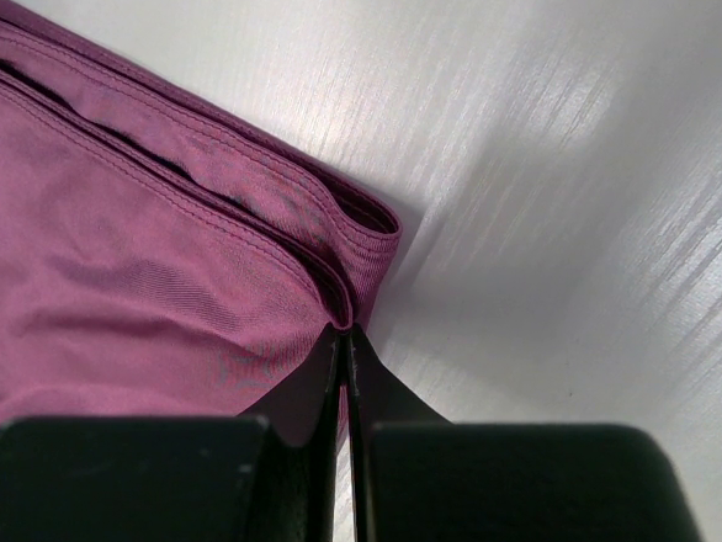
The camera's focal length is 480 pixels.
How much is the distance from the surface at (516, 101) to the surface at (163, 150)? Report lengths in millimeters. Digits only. 120
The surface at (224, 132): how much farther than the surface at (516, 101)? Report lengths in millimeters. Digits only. 36
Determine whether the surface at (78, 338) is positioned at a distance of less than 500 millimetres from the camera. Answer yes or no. yes
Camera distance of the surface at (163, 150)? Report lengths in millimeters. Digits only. 169
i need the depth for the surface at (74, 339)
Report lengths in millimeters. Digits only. 233
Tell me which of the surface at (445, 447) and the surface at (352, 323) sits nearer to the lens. surface at (445, 447)
